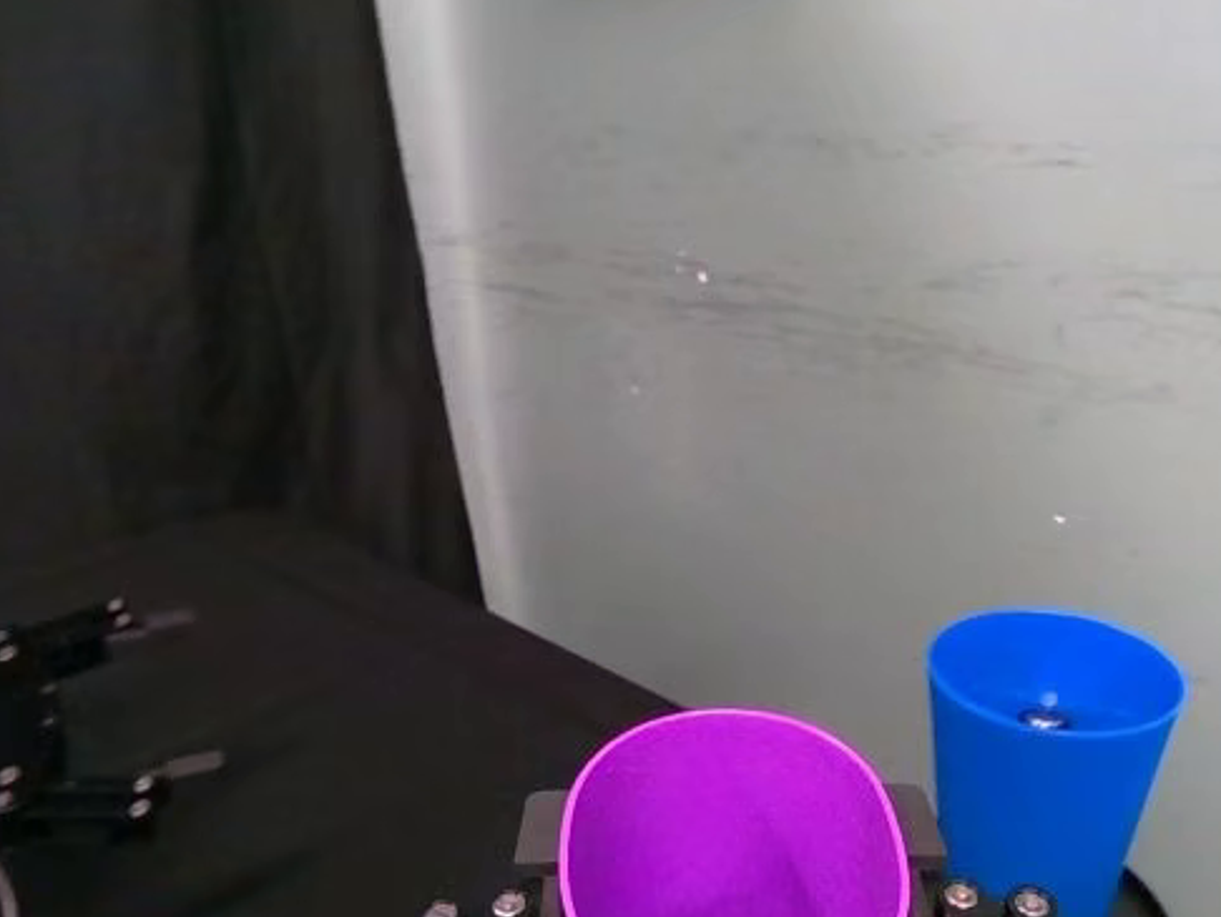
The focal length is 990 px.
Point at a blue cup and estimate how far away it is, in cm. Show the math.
Pixel: (1051, 765)
Edge pixels: (933, 733), (1143, 809)
Span in pixels = √((1143 - 933)² + (809 - 733)²) = 223 px
Real span ≈ 5.2 cm
Depth = focal length · real span / span in pixels = 990 · 5.2 / 223 = 23.1 cm
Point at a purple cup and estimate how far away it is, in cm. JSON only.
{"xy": [729, 880], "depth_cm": 17.0}
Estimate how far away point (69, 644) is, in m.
0.390
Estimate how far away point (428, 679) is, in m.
0.592
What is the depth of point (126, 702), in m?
0.581
